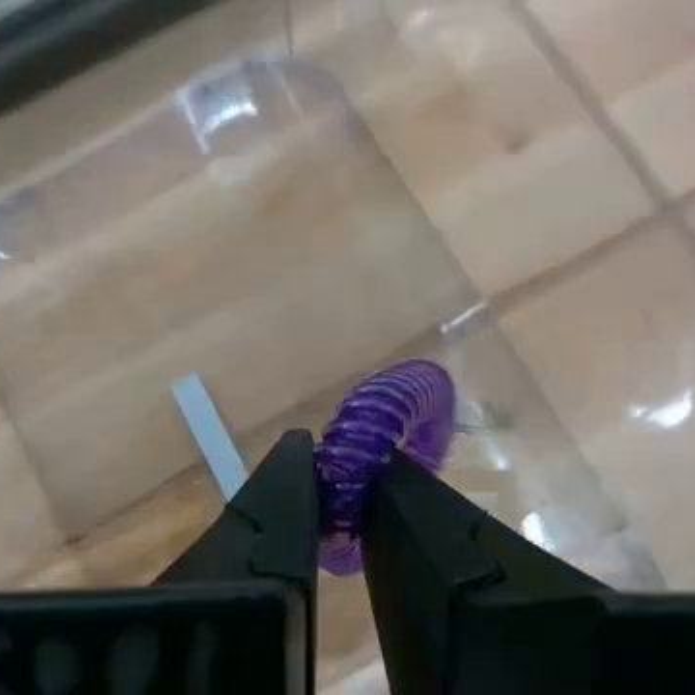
<question>Robot: what's my move to the purple keychain located at (383,443) in my own frame, on all axes, in centimetres?</question>
<answer>Right: 0.5 cm, up: 0.9 cm, back: 0.9 cm</answer>
